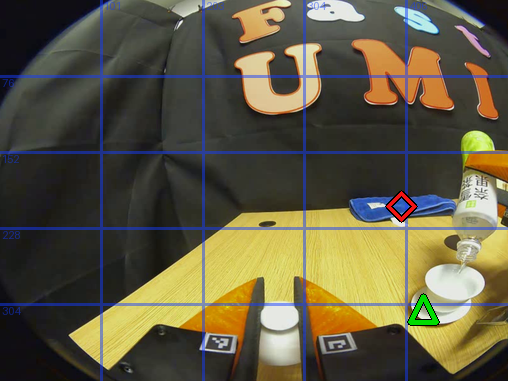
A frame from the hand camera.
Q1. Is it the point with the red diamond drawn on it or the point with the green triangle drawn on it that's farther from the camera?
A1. The point with the red diamond drawn on it

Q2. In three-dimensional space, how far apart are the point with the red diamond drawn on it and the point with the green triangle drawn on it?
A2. 0.486 meters

